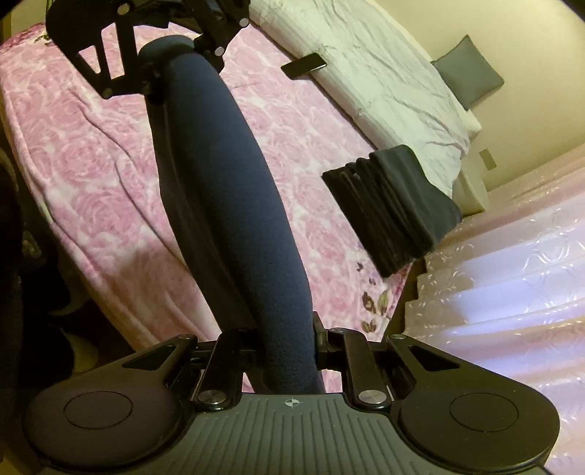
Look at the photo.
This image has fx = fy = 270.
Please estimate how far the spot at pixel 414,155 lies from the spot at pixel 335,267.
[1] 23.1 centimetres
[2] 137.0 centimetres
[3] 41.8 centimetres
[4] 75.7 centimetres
3
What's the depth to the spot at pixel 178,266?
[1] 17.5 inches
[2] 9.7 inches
1
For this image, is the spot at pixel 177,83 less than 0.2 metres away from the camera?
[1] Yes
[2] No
1
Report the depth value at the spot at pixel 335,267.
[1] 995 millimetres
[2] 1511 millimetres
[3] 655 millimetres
3
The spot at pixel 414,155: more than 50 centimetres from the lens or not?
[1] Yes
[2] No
1
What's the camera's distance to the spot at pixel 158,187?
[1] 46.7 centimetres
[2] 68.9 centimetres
1
